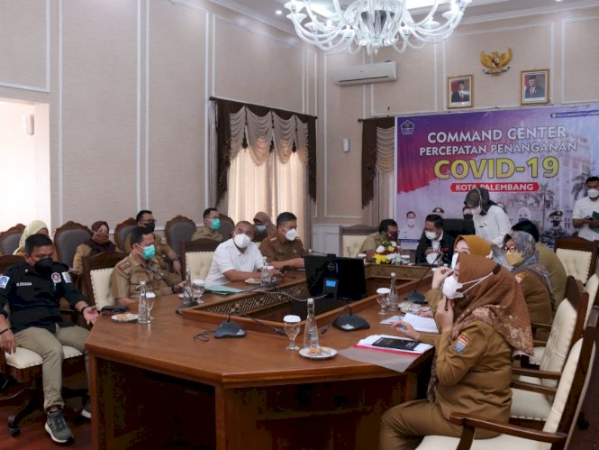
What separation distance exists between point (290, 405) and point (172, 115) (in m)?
4.89

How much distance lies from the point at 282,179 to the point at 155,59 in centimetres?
282

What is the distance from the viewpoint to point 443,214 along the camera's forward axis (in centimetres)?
819

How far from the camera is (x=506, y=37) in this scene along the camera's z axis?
7883mm

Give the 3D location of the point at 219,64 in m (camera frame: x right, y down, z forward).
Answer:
(-1.01, -2.03, 7.38)

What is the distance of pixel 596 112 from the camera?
7.20 m

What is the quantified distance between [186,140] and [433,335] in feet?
16.4

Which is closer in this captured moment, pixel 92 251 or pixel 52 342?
pixel 52 342

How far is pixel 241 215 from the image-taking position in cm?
799

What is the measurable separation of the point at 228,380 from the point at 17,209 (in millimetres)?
4926

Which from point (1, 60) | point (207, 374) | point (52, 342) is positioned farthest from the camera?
point (1, 60)

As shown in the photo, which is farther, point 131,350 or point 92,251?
point 92,251

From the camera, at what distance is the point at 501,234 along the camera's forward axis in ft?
18.7

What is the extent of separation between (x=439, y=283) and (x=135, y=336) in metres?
1.51

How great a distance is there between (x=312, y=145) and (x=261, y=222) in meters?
2.06

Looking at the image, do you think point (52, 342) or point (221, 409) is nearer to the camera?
point (221, 409)

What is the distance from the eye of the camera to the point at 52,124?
5.49 m

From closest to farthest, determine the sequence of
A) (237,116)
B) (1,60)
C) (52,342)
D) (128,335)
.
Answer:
1. (128,335)
2. (52,342)
3. (1,60)
4. (237,116)

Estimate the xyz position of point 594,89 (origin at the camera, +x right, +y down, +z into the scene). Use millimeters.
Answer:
(3712, -1698, 7362)

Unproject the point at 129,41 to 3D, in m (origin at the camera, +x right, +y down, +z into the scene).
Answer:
(-1.81, -1.96, 6.21)

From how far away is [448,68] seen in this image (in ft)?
27.0

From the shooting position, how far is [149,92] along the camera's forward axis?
6469mm

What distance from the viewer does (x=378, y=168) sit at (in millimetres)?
8719
